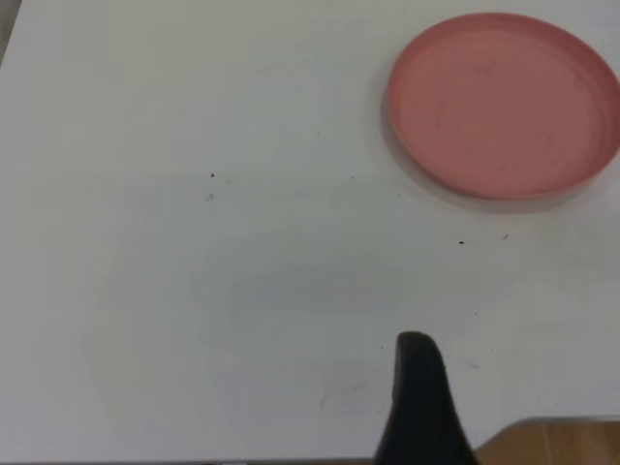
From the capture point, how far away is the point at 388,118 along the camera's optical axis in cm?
52.1

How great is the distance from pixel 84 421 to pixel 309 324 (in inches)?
6.54

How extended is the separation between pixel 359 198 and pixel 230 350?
160 mm

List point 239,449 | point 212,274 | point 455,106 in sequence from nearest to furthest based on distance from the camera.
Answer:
point 239,449 < point 212,274 < point 455,106

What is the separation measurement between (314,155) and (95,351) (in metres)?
0.23

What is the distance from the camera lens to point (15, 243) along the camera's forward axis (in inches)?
18.33

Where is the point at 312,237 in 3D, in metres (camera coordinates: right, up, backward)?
(-0.003, 0.001, -0.467)

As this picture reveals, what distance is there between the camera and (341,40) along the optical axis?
562mm

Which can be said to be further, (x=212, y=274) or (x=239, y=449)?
(x=212, y=274)

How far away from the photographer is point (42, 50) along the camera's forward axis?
55.6cm

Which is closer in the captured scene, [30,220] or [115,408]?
[115,408]

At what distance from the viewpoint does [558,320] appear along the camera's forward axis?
1.433ft

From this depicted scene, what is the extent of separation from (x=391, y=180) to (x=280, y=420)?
211 mm

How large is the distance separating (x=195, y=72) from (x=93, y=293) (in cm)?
22.4

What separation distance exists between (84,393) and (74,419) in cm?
1.8

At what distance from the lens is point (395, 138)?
51.2cm

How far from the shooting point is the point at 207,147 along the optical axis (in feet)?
1.66

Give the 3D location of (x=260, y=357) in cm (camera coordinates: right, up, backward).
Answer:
(-4.0, -8.5, -42.4)

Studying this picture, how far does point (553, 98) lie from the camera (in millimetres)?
526

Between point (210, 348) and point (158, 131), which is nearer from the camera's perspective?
point (210, 348)

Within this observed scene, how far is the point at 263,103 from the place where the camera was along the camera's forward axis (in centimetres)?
52.8

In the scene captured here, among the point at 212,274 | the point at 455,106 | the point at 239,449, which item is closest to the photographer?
the point at 239,449

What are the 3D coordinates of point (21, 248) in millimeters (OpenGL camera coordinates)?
(-228, -7, -464)
